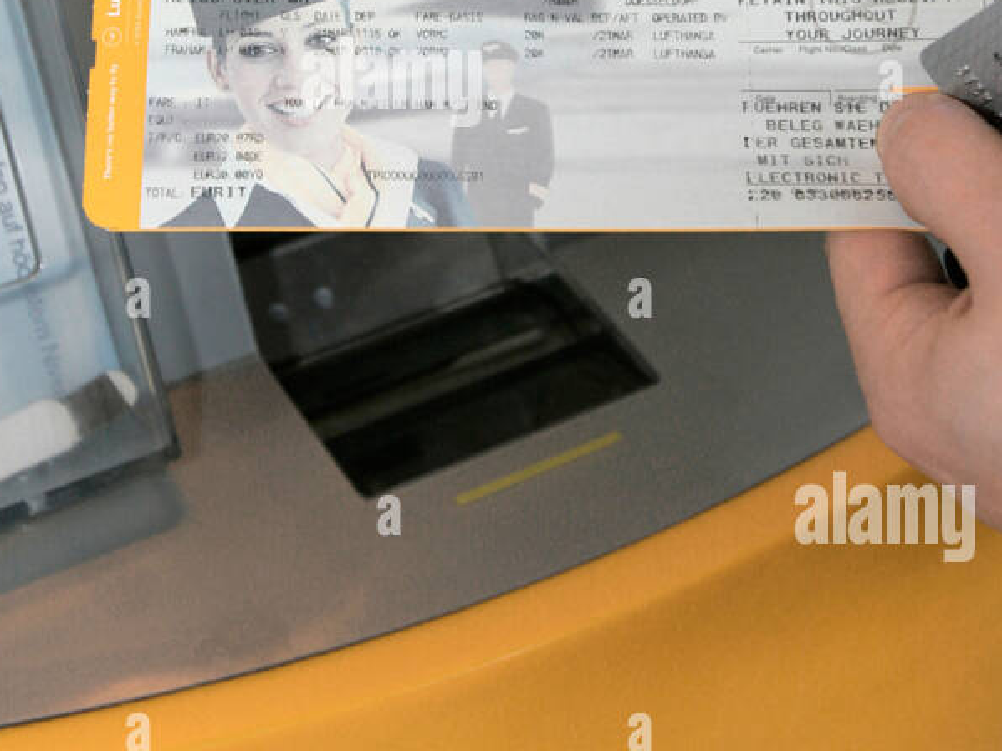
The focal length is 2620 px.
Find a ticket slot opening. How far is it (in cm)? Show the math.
Location: (429, 355)
Opposite edges: (256, 332), (656, 377)
Apparent span = √((656 − 256)² + (377 − 332)²) = 403 px
Physical span ≈ 10.9 cm
Distance from the camera = focal length × physical span ÷ apparent span = 2620 × 10.9 ÷ 403 = 70.9 cm
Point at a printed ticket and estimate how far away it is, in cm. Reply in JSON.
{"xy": [517, 57], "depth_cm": 58.7}
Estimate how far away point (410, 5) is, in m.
0.59
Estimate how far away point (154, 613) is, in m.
0.62
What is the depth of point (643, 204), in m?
0.58
